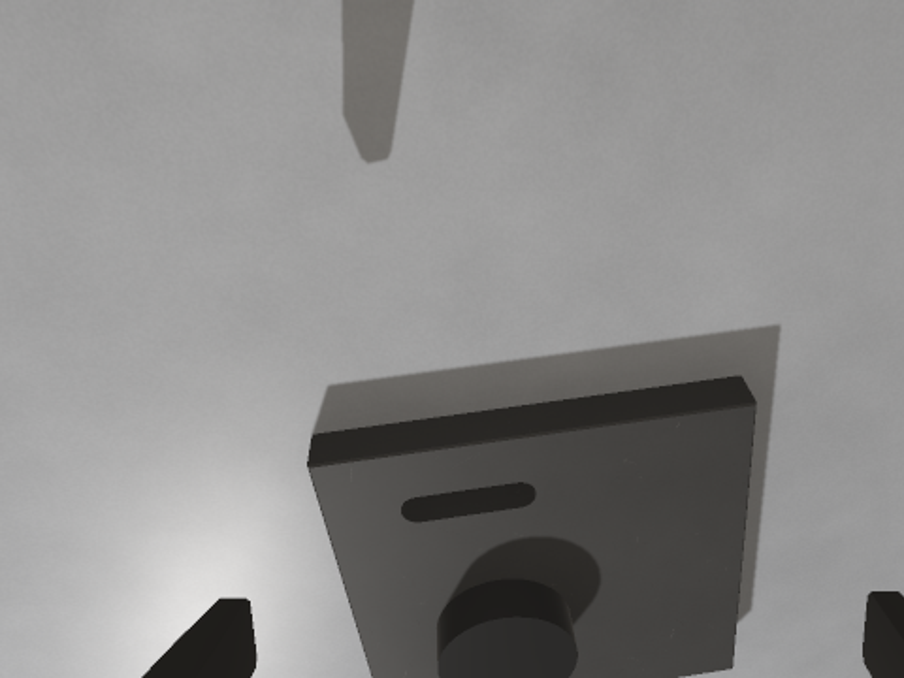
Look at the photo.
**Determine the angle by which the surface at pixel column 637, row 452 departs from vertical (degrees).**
90

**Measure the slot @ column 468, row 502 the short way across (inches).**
0.3

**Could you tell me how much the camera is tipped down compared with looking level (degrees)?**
57

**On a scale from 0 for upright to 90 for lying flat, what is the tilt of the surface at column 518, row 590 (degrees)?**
0

